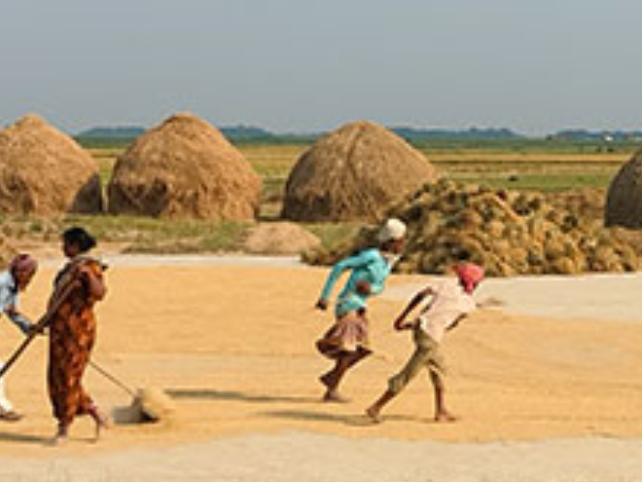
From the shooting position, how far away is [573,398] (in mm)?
13509

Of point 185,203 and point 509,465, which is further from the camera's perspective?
point 185,203

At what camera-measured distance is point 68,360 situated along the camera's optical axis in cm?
1109

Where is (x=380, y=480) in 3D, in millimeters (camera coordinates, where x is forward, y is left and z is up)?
(9817, -329, -1291)

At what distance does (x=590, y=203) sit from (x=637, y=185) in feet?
20.5

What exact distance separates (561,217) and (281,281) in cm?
589

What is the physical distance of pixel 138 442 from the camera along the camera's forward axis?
1111 cm

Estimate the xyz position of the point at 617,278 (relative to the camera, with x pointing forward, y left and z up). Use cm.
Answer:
(2477, -411, -53)

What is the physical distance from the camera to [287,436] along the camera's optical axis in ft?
37.3

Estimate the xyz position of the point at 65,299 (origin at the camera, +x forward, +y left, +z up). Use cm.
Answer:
(1100, 152, -34)

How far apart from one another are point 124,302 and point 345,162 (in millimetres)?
17184

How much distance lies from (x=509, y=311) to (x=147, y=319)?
13.2 feet

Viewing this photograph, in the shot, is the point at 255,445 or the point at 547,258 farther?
the point at 547,258

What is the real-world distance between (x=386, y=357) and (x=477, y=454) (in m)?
4.85

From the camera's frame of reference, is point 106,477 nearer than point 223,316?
Yes

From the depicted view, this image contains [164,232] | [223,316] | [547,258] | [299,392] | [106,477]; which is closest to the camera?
[106,477]

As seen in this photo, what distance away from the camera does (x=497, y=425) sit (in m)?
11.9

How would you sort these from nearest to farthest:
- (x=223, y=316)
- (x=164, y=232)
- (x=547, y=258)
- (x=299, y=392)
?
(x=299, y=392) < (x=223, y=316) < (x=547, y=258) < (x=164, y=232)

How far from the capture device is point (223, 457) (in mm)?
10596

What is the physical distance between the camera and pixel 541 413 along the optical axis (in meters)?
12.5

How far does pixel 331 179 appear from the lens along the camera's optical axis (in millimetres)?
37061

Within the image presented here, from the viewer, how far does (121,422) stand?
39.2 ft

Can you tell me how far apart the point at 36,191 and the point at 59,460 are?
29.2 meters
